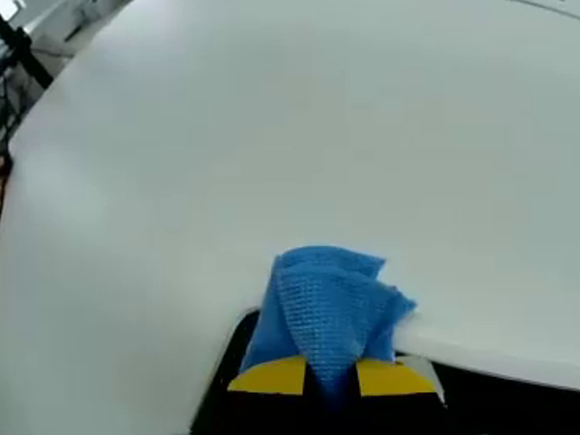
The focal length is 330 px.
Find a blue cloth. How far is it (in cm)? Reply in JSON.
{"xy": [330, 314], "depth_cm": 10.5}
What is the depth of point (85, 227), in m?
0.203
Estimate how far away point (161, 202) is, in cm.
19.5
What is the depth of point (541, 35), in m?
0.202
